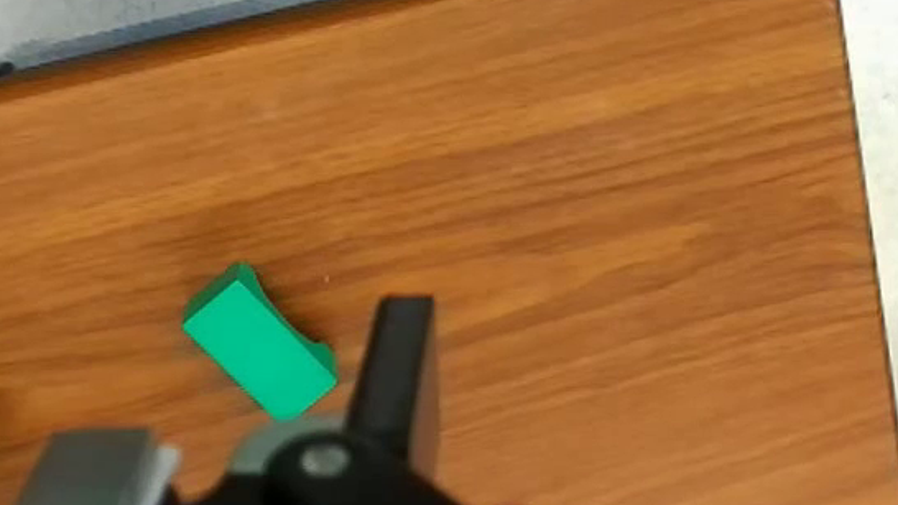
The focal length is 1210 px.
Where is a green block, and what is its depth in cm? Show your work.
Location: (283, 369)
Opposite edges: (205, 288), (316, 398)
Apparent span = √((316 - 205)² + (398 - 288)²) = 156 px
Physical span ≈ 6.2 cm
Distance from the camera = focal length · physical span / apparent span = 1210 · 6.2 / 156 = 48.1 cm
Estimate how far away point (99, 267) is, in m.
0.487
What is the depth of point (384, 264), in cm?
50.8
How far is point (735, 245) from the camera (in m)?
0.534
